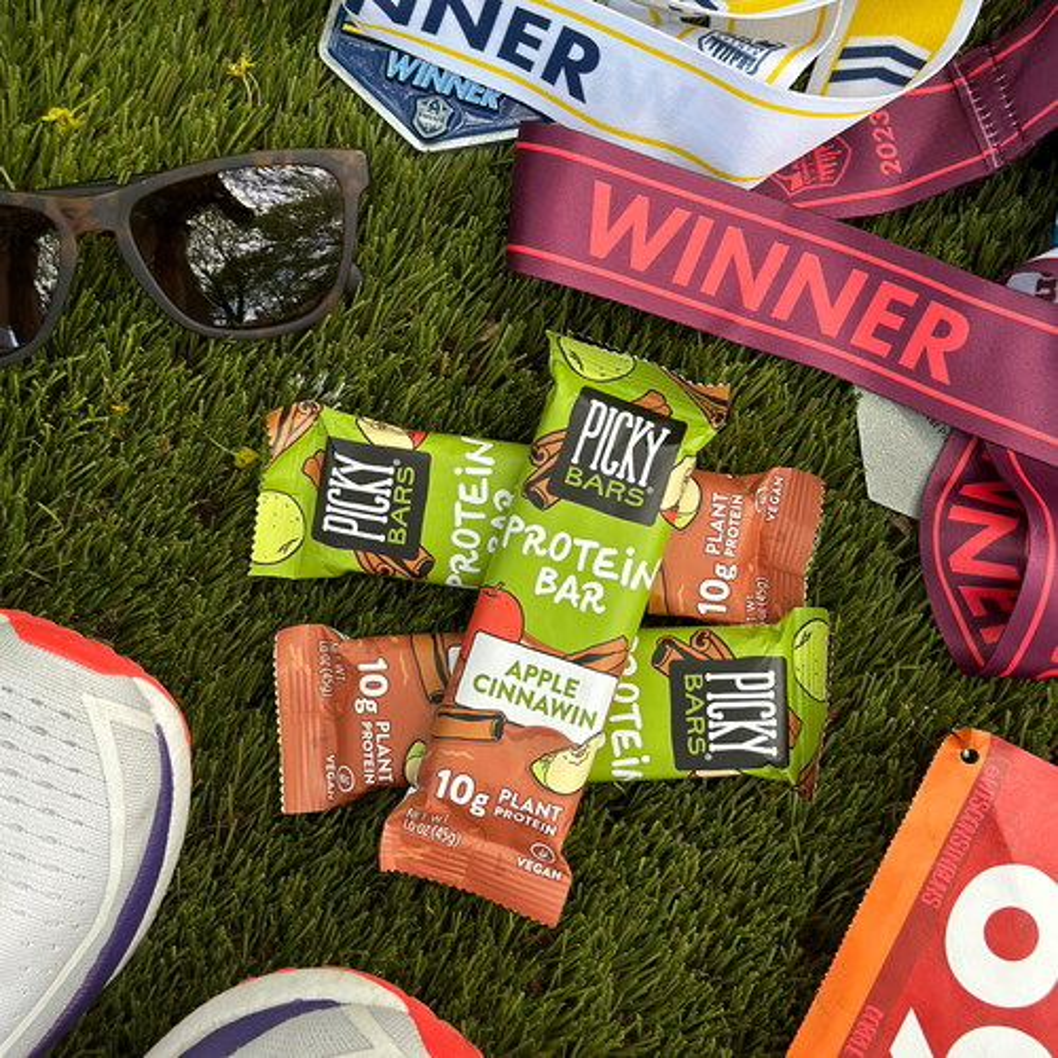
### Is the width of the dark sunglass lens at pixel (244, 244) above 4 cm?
yes

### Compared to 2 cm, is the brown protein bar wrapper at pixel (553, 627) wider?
yes

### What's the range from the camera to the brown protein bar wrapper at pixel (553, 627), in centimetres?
around 38.0 cm

